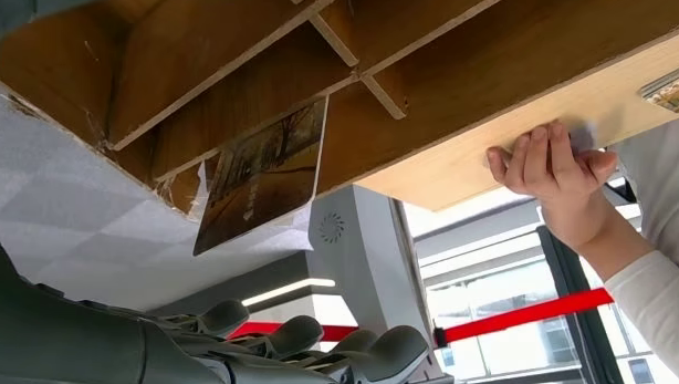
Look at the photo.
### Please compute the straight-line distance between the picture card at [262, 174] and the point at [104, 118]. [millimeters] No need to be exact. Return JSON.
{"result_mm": 81}

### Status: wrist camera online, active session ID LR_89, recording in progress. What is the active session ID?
LR_89

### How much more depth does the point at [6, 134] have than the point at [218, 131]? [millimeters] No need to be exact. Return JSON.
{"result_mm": 1380}

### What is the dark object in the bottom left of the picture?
It is a robot hand with dark grey fingers.

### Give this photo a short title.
Robot hand near a divided wooden box

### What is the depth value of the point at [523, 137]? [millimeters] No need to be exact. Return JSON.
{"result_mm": 525}

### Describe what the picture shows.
A dark robot hand is below a brown wooden structure with dividers, while a person's hand touches the wood and windows show in the background.

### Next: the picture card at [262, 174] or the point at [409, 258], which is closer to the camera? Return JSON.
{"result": "picture card at [262, 174]"}

